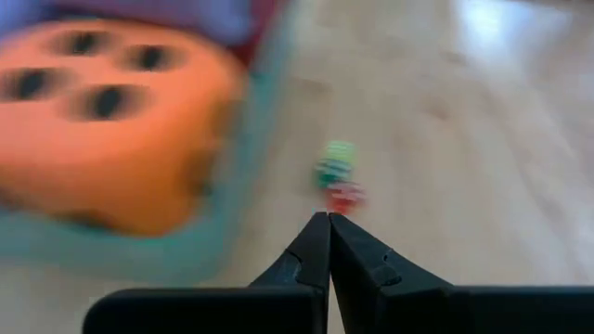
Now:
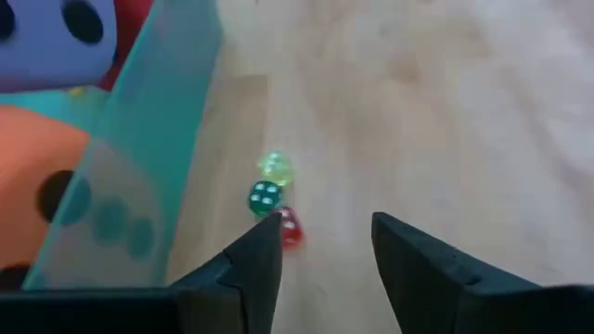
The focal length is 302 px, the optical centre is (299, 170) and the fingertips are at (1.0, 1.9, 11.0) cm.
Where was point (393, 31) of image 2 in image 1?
[429, 78]
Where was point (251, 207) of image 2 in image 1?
[320, 179]
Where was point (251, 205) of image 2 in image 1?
[321, 177]
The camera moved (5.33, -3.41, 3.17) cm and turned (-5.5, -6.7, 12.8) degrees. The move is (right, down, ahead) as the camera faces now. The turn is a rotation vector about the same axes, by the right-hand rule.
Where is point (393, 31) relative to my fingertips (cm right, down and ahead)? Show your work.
Match in image 1: (429, 78)
Lens distortion: small
With the camera's turn undone = (429, 78) rotated by (5.5, 6.7, -12.8) degrees = (449, 5)
Disparity in x = 449 - 393 = 56 px
Pixels from centre = 449 - 299 = 150 px
Depth = (focal length * move right - pixels from centre * move ahead) / disparity = (302 * 5.33 - 150 * 3.17) / 56 = (1609.66 - 475.5) / 56 = 1134.16 / 56 = 20.3 cm
Right of the camera ~ 6.4 cm
Down from the camera ~ -9.4 cm
Offset = (right, down, depth) - fingertips = (6.4, -9.4, 20.3) - (1.0, 1.9, 11.0) = (5.4, -11.3, 9.3) cm
Would closing now pinch that exact spot? no
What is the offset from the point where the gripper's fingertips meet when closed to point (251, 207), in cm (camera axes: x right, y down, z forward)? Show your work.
Match in image 1: (320, 179)
Lens distortion: small
With the camera's turn undone = (320, 179) rotated by (5.5, 6.7, -12.8) degrees = (354, 141)
Disparity in x = 354 - 251 = 103 px
Pixels from centre = 354 - 299 = 55 px
Depth = (focal length * move right - pixels from centre * move ahead) / disparity = (302 * 5.33 - 55 * 3.17) / 103 = (1609.66 - 174.35) / 103 = 1435.31 / 103 = 13.9 cm
Right of the camera = (x - centre x) * depth / focal length = (251 - 299) * 13.9 / 302 = -2.2 cm
Down from the camera = (y - centre y) * depth / focal length = (207 - 170) * 13.9 / 302 = 1.7 cm
Offset = (right, down, depth) - fingertips = (-2.2, 1.7, 13.9) - (1.0, 1.9, 11.0) = (-3.2, -0.2, 2.9) cm
Would closing now pinch that exact spot? no
